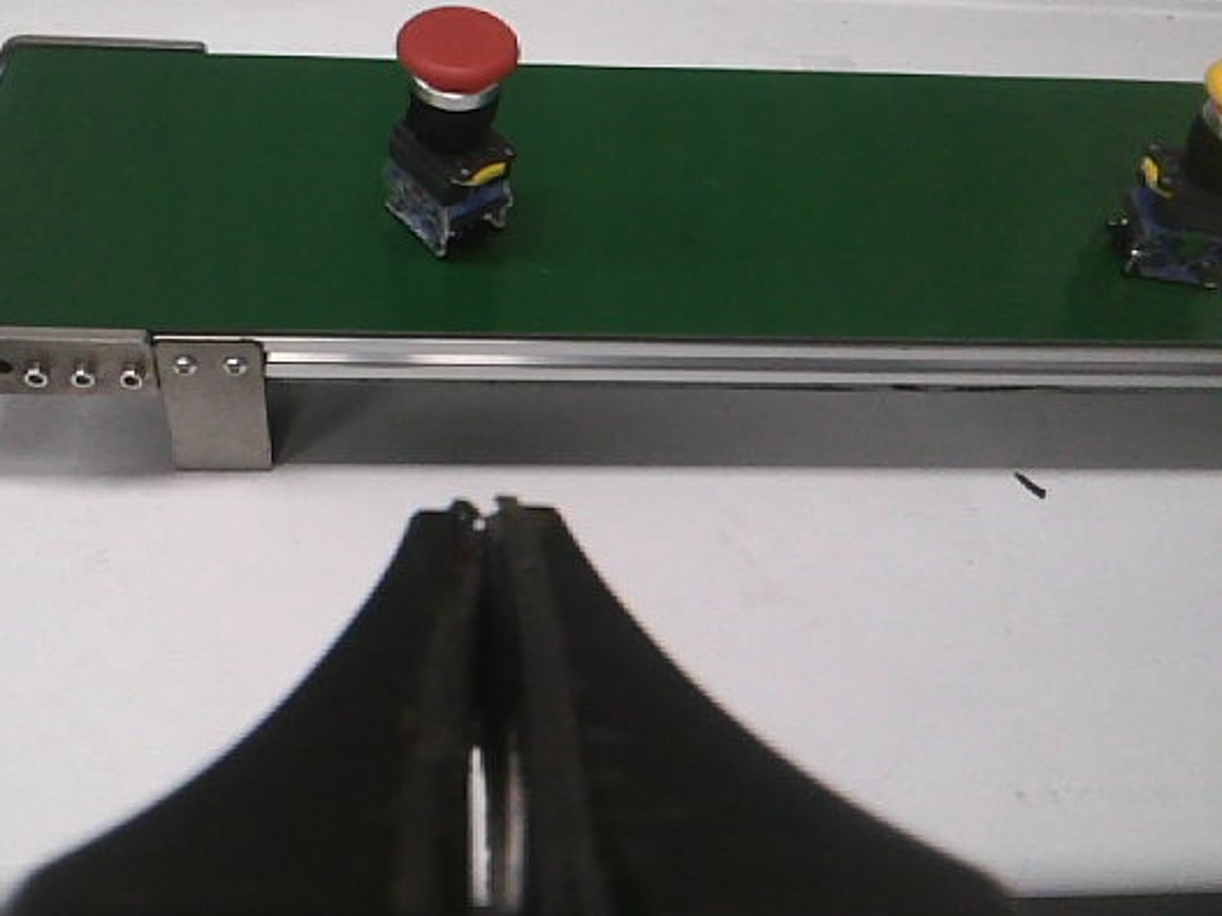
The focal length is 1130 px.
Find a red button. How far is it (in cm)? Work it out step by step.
Position in the image: (462, 49)
Edge pixels: (397, 51), (518, 51)
Size in pixels = 518 − 397 = 121 px
Actual size ≈ 3.7 cm
Depth = focal length × actual size / size in pixels = 1130 × 3.7 / 121 = 34.6 cm
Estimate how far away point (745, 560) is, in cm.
39.4
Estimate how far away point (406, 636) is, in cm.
9.0
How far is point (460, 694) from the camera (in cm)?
8.3
